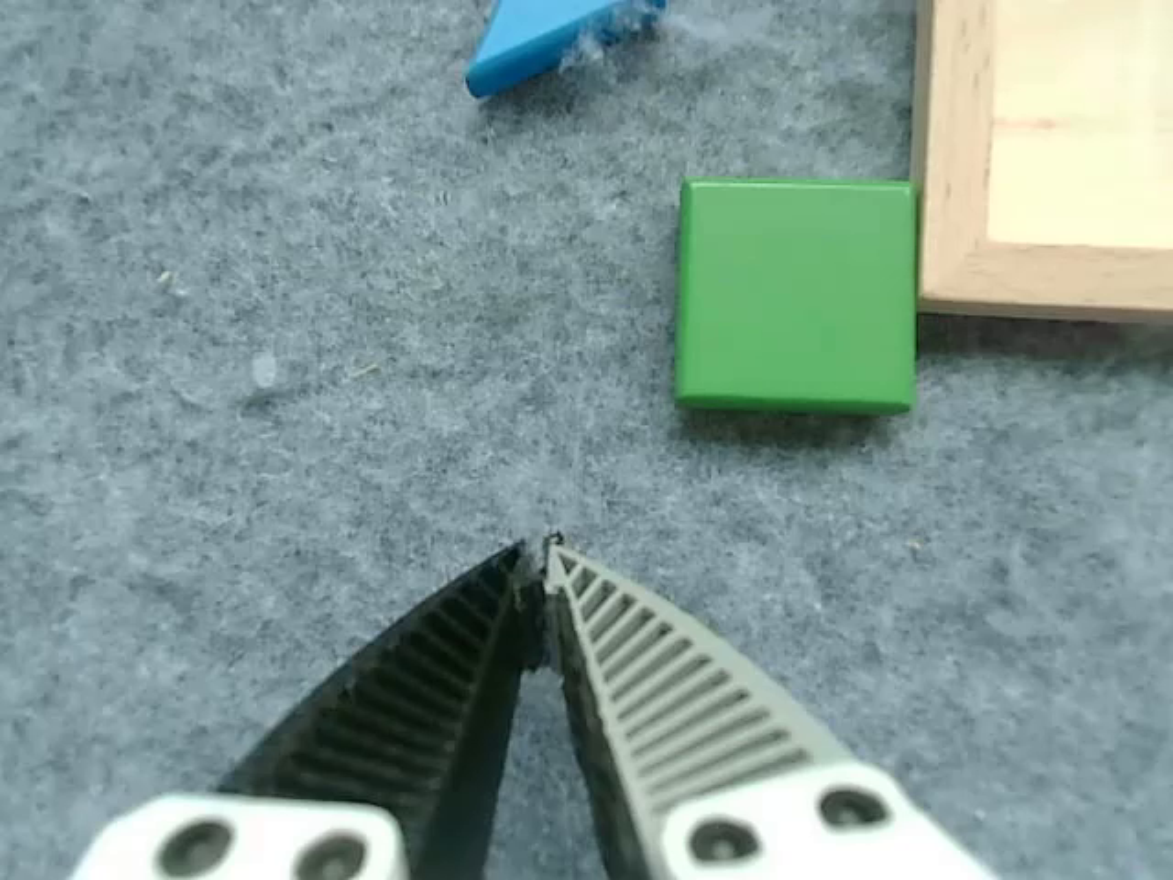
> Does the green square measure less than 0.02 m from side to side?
no
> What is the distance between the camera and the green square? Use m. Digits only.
0.124
